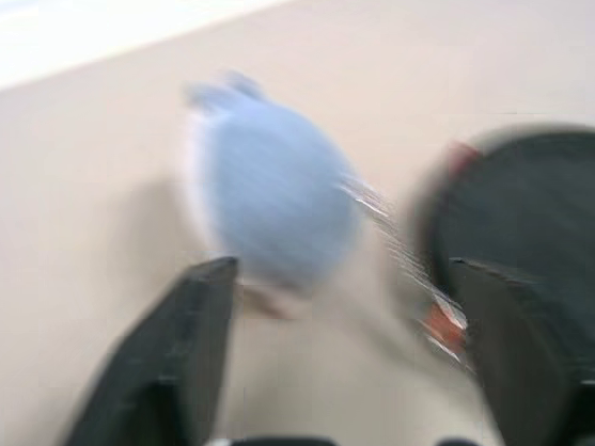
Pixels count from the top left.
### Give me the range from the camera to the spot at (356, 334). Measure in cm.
16.1 centimetres

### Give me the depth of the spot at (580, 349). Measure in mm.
63 millimetres

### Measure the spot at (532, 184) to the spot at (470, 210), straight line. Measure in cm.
4.1 centimetres

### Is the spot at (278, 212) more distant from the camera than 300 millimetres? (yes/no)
no

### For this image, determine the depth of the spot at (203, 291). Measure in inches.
3.1 inches

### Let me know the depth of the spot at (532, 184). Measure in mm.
205 millimetres

